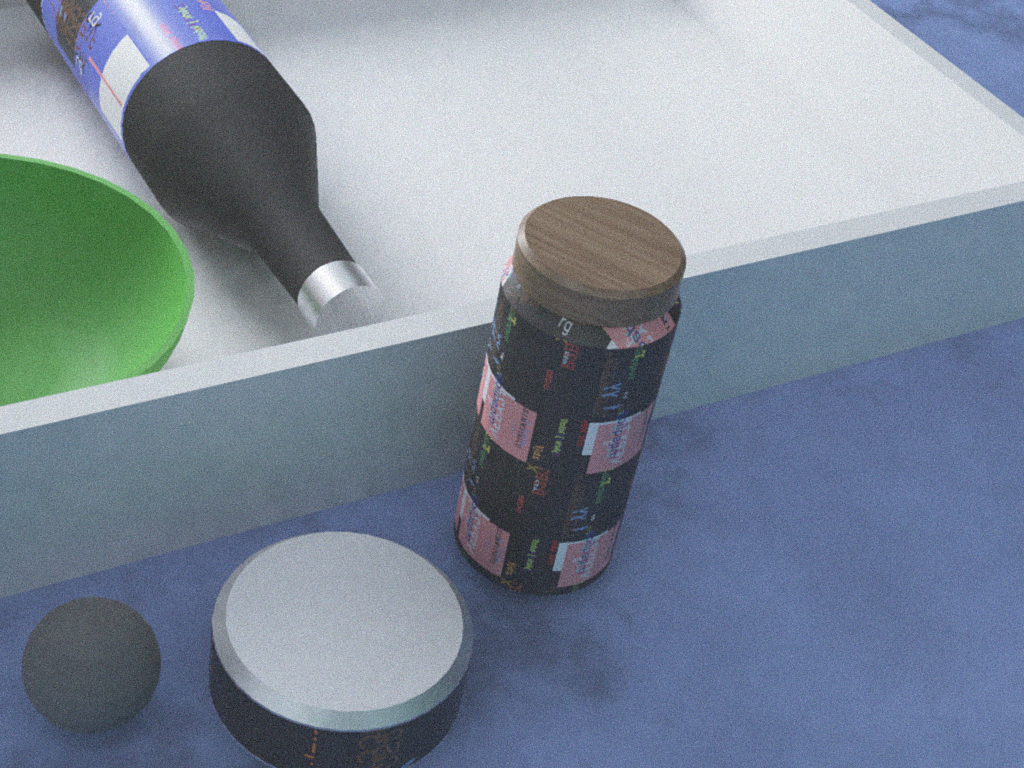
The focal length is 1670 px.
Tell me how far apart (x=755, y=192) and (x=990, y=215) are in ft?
0.472

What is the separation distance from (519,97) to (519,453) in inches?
14.08

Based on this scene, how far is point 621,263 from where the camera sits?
532 millimetres

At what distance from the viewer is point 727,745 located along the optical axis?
0.572 meters

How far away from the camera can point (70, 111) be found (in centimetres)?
80.0

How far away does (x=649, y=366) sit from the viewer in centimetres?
54.5

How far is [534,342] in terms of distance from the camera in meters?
0.536

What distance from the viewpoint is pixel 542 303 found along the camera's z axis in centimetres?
53.0

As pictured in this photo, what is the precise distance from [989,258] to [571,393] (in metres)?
0.293

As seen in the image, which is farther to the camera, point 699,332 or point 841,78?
point 841,78

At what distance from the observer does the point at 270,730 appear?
0.520 metres

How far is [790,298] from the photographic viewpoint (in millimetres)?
693

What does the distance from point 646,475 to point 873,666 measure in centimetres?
11.9

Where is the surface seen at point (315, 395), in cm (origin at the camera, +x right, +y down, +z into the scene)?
(-6.9, 0.4, 58.5)

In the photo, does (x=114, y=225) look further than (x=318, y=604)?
Yes

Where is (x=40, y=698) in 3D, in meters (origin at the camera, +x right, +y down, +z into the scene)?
(-0.144, 0.096, 0.512)

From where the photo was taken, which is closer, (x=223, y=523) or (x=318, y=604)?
(x=318, y=604)
